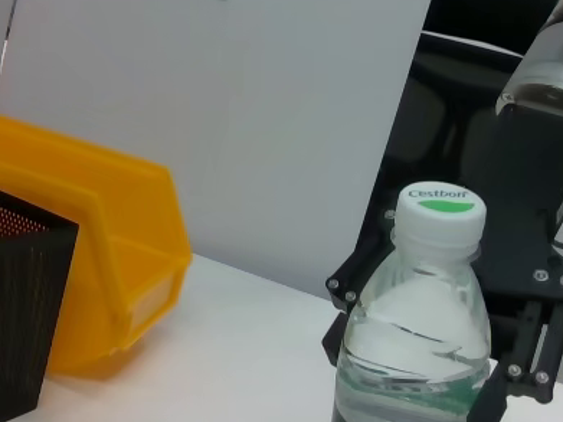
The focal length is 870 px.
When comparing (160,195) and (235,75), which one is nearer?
(160,195)

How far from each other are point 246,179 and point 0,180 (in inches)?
15.56

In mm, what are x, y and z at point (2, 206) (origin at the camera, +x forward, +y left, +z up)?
(491, 159, 2)

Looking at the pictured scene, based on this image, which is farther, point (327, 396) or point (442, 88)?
point (442, 88)

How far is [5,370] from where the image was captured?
0.45 meters

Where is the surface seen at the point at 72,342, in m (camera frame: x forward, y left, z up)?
(0.522, 0.124, -0.078)

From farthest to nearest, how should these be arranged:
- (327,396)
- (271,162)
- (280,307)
1. (271,162)
2. (280,307)
3. (327,396)

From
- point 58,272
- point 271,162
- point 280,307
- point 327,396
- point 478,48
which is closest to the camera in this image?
point 58,272

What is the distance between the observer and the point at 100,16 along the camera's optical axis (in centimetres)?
85.9

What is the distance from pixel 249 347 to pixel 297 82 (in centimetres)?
29.8

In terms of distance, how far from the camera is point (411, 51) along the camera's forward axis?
2.749 feet

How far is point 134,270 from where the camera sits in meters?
0.62

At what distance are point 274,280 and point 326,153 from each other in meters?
0.14

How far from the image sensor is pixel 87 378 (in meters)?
0.54

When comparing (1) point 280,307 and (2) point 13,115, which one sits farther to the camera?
(2) point 13,115

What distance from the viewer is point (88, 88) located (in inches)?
34.46

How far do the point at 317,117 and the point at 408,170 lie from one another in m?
0.97

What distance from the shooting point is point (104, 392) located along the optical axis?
20.95 inches

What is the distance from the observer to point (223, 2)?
847 mm

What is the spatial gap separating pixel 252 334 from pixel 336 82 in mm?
281

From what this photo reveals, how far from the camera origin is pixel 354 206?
34.36 inches

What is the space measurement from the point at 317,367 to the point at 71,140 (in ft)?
0.82

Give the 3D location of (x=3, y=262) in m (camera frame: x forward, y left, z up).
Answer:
(0.420, 0.134, -0.025)
